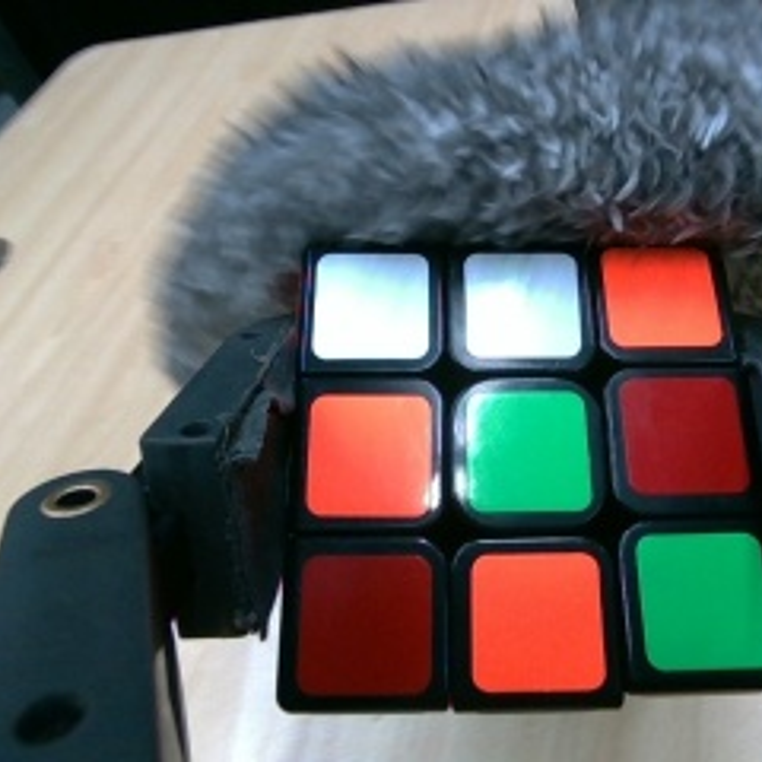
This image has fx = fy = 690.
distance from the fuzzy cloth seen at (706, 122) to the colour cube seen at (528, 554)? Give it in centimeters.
6.8 centimeters
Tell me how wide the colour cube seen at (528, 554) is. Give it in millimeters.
59 millimeters
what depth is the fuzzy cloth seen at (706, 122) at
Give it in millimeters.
101 millimeters
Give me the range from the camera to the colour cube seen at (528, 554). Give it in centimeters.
8.3 centimeters
